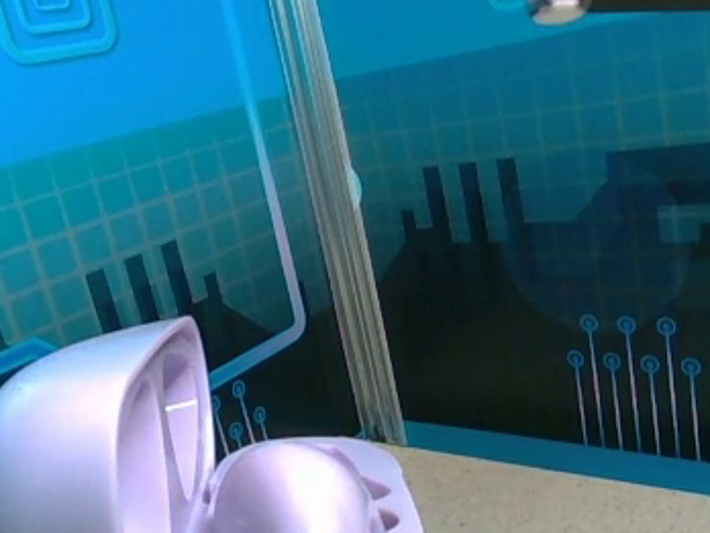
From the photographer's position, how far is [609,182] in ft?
2.422

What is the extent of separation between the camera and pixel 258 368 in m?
0.840

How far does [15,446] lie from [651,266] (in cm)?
73.7

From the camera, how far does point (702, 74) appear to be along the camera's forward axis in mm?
664

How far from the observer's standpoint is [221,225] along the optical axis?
2.639 feet

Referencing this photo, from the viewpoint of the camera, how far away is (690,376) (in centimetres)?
75.1

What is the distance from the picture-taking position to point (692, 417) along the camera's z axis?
763 mm

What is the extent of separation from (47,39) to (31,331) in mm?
246

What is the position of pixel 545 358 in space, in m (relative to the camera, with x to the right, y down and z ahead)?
(0.197, 0.096, 0.838)

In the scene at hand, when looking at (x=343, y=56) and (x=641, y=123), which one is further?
(x=343, y=56)

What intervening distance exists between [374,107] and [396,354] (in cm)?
29.3

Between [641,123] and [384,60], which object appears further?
[384,60]

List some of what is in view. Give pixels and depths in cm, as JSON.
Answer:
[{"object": "lid", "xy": [92, 466], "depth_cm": 6.5}]

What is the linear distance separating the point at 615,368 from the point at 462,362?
17.4 cm

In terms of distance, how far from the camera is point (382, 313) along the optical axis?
3.112 feet

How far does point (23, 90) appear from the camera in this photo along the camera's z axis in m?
0.639

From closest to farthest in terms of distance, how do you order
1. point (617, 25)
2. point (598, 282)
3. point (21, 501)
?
point (21, 501) < point (617, 25) < point (598, 282)

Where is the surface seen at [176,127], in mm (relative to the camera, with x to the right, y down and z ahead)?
(-173, -134, 762)
